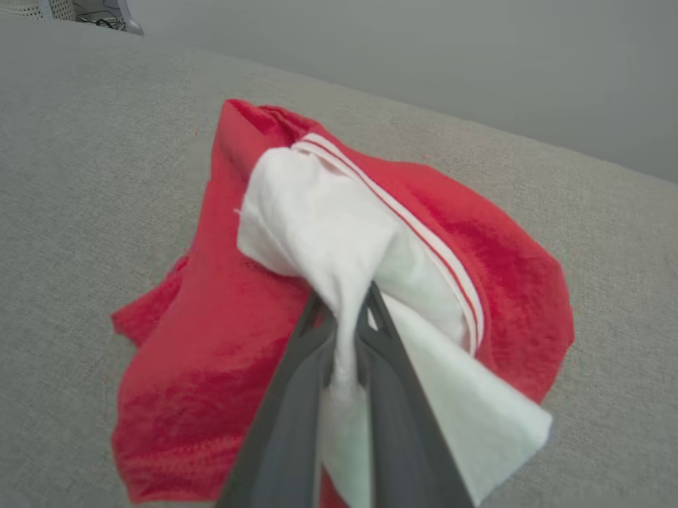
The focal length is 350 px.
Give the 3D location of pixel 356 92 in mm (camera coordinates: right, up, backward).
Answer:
(20, 180, -383)

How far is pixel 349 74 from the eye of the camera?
1.923 ft

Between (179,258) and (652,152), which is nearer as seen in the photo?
(179,258)

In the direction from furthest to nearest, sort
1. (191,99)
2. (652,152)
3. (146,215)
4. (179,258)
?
(652,152), (191,99), (146,215), (179,258)

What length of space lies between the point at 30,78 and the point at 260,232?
423 mm

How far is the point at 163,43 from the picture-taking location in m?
0.42

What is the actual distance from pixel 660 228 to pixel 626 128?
9.91 inches

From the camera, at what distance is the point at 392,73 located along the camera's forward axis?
0.55 metres

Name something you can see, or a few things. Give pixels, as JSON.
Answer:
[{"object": "white sleeve", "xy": [318, 226]}]

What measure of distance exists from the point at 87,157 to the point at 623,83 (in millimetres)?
602

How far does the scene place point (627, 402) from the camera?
199 millimetres

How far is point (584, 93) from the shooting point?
1.491ft

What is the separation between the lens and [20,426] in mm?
172

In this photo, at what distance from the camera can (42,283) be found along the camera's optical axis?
0.21 meters

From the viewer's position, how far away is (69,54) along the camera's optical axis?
1.256 ft

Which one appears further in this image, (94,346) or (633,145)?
(633,145)

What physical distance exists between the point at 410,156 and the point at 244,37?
510 mm

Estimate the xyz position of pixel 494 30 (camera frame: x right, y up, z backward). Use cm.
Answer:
(20.6, 29.5, -45.0)
